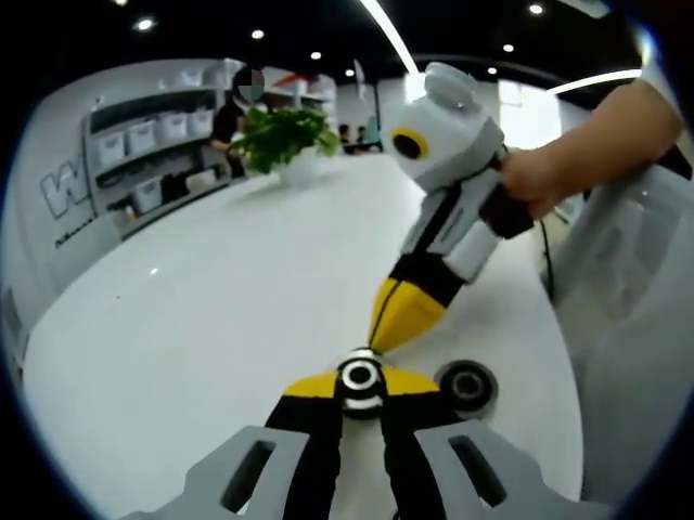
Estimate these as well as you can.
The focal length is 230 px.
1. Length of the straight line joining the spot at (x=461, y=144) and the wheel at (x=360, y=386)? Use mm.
146mm
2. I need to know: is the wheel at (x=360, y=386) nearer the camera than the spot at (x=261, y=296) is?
Yep
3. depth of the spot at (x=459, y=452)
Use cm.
5.1cm
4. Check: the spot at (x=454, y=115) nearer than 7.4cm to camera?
Nope
